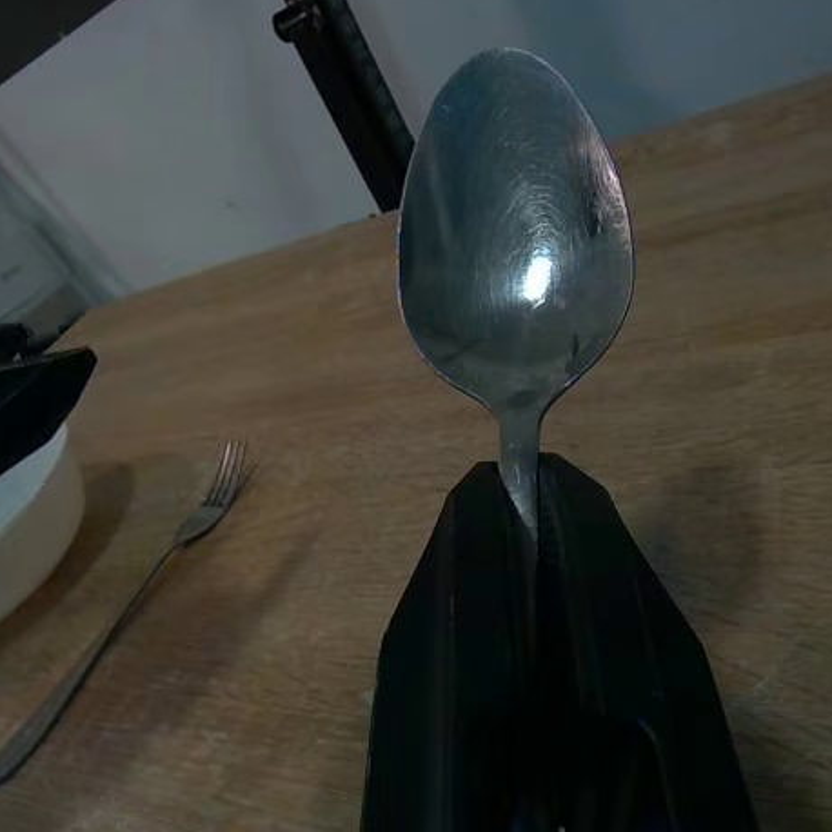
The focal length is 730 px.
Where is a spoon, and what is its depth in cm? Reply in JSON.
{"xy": [515, 233], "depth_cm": 12.2}
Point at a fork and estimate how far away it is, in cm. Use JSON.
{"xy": [126, 614], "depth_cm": 32.7}
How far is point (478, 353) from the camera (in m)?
0.122
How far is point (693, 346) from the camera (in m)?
0.279
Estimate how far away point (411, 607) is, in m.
0.076
